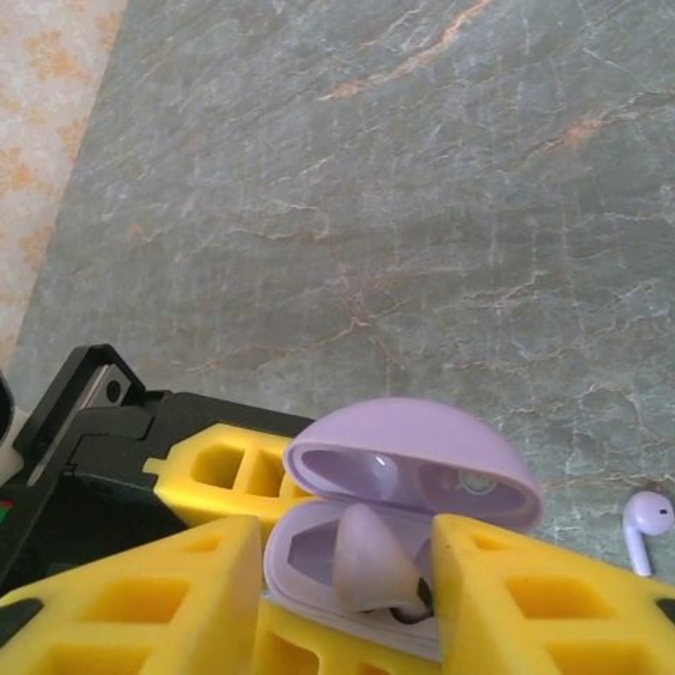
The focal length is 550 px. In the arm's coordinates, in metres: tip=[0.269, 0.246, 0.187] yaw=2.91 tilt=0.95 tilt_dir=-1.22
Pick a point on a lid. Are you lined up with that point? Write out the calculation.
Lid: pixel (412, 457)
Spot straight below the gripper: (352, 539)
Gap right in the image ≈ 0.010 m
Gap up in the image ≈ 0.014 m
Image right, in the arm's axes = (cos(yaw), sin(yaw)) = (cos(2.91), sin(2.91)) = (-0.973, 0.230)
Image up, in the arm's axes = (-sin(yaw), cos(yaw)) = (-0.230, -0.973)
Move = gap right × image right + gap up × image up = 0.010 × (-0.973, 0.230) + 0.014 × (-0.230, -0.973) = (-0.013, -0.011) m
Goal = tip + move = (0.269, 0.246) + (-0.013, -0.011) = (0.256, 0.235) m
Distance to move = √((-0.013)² + (-0.011)²) = 0.017 m
Lined up (within 0.02 m)? 0.017 < 0.02, so yes
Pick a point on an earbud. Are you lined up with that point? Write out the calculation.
Earbud: pixel (374, 556)
Spot straight below the gripper: (352, 539)
Gap right in the image ≈ 0.004 m
Gap up in the image ≈ -0.002 m
Image right, in the arm's axes = (cos(yaw), sin(yaw)) = (cos(2.91), sin(2.91)) = (-0.973, 0.230)
Image up, in the arm's axes = (-sin(yaw), cos(yaw)) = (-0.230, -0.973)
Move = gap right × image right + gap up × image up = 0.004 × (-0.973, 0.230) + (-0.002) × (-0.230, -0.973) = (-0.003, 0.003) m
Goal = tip + move = (0.269, 0.246) + (-0.003, 0.003) = (0.266, 0.249) m
Distance to move = √((-0.003)² + 0.003²) = 0.004 m
Lined up (within 0.02 m)? 0.004 < 0.02, so yes
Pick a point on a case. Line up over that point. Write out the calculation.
Case: pixel (300, 542)
Spot straight below the gripper: (352, 539)
Gap right in the image ≈ -0.014 m
Gap up in the image ≈ -0.001 m
Image right, in the arm's axes = (cos(yaw), sin(yaw)) = (cos(2.91), sin(2.91)) = (-0.973, 0.230)
Image up, in the arm's axes = (-sin(yaw), cos(yaw)) = (-0.230, -0.973)
Move = gap right × image right + gap up × image up = -0.014 × (-0.973, 0.230) + (-0.001) × (-0.230, -0.973) = (0.014, -0.002) m
Goal = tip + move = (0.269, 0.246) + (0.014, -0.002) = (0.283, 0.244) m
Distance to move = √(0.014² + (-0.002)²) = 0.014 m
Lined up to begin with (within 0.02 m)? 0.014 < 0.02, so yes
